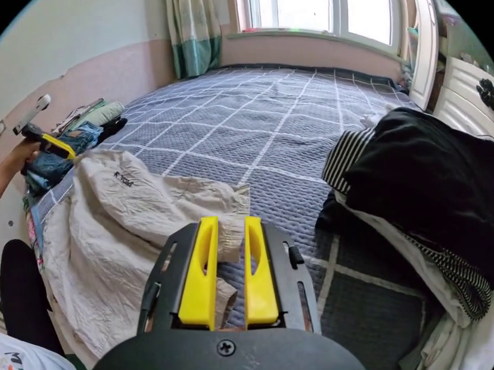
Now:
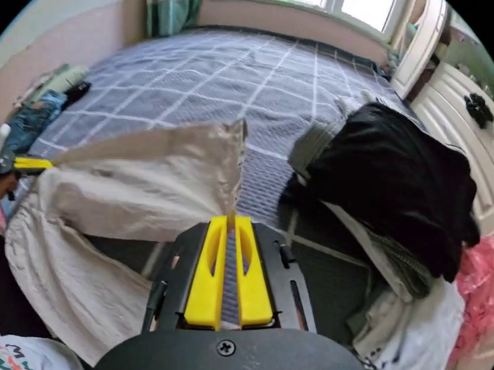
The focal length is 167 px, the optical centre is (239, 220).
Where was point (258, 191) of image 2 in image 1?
[293, 218]
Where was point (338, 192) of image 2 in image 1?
[386, 200]
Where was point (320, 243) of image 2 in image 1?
[366, 272]
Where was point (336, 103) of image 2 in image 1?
[363, 123]
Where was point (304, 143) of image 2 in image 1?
[338, 153]
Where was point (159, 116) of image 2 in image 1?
[190, 147]
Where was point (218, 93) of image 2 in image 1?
[245, 124]
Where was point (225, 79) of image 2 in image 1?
[252, 111]
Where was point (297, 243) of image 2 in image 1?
[339, 274]
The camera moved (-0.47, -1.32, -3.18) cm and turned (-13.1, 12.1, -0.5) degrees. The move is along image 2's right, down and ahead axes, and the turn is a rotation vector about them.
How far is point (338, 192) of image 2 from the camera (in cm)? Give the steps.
In image 1: (386, 200)
Lens distortion: too large to triangulate
Estimated depth: about 15.8 cm
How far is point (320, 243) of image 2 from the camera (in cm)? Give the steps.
In image 1: (366, 272)
Lens distortion: too large to triangulate
Estimated depth: about 26.4 cm
